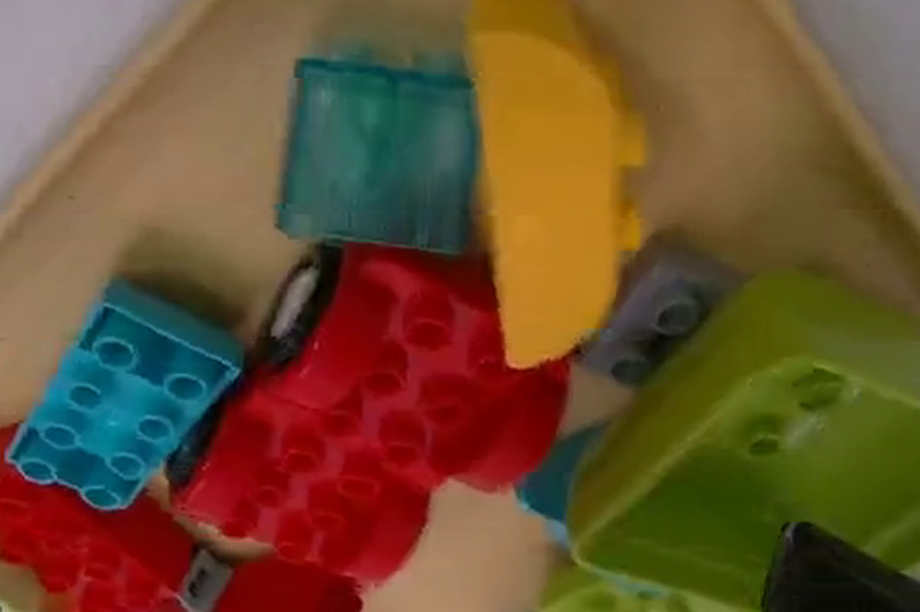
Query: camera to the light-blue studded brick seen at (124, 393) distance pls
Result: Maybe 0.179m.
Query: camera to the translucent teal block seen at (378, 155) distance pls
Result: Maybe 0.137m.
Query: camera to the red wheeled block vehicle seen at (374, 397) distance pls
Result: Maybe 0.167m.
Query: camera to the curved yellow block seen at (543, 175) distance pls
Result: Maybe 0.125m.
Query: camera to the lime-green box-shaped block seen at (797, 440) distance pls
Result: Maybe 0.169m.
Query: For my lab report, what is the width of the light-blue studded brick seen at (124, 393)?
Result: 0.032m wide.
